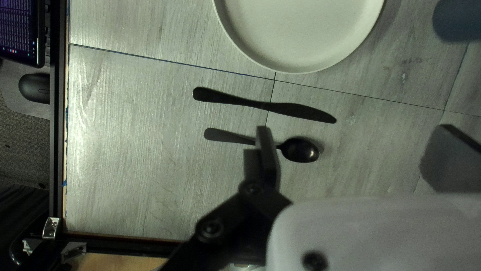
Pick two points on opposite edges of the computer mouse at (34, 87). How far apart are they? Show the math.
True span ≈ 8.4 cm
Edge pixels: (34, 73), (34, 101)
Apparent span = 101 − 73 = 28 px
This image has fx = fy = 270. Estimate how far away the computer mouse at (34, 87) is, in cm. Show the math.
Depth = focal length × true span ÷ apparent span = 270 × 8.4 ÷ 28 = 81.0 cm
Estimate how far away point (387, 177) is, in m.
0.49
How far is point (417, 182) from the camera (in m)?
0.50
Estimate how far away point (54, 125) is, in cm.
41.1
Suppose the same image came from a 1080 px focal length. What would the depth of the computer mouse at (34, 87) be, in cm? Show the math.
Depth = focal length × true span ÷ apparent span = 1080 × 8.4 ÷ 28 = 324.0 cm
